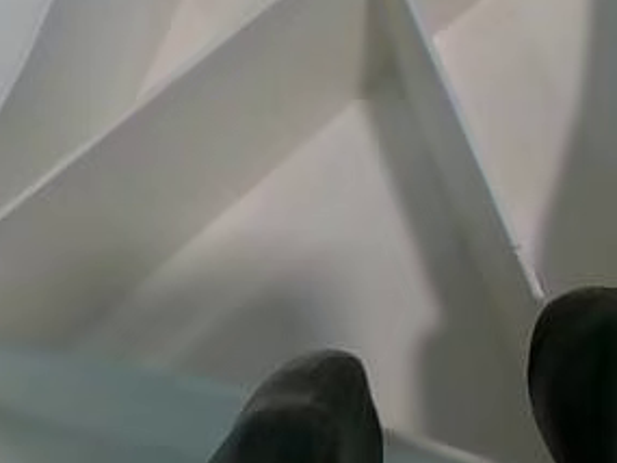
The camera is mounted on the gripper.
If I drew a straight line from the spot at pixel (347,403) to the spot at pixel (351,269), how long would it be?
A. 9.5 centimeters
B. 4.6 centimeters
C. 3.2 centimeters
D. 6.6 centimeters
D.
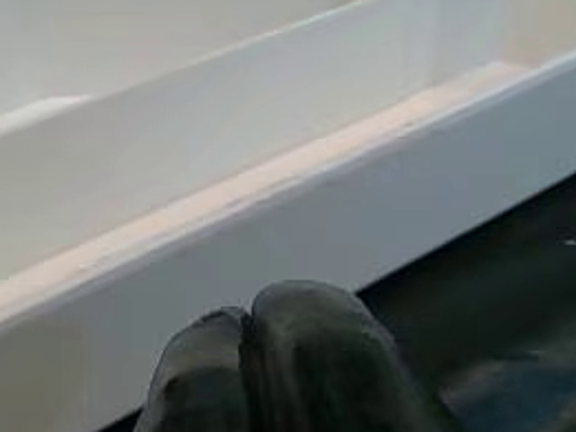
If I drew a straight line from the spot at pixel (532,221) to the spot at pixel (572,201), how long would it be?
1.5 centimeters
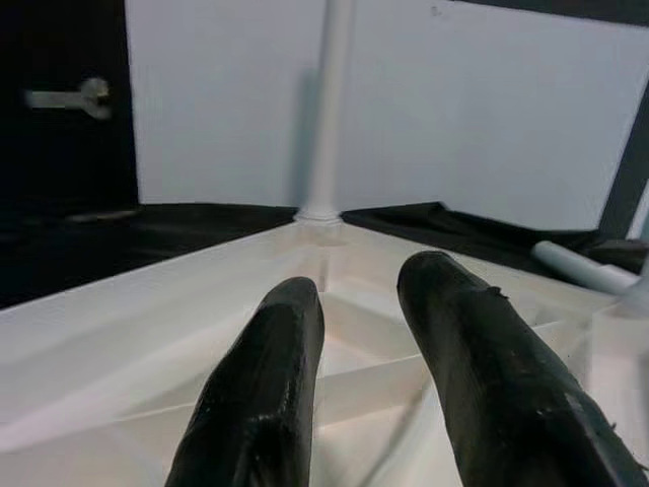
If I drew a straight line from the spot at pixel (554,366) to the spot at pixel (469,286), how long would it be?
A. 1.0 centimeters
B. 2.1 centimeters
B.
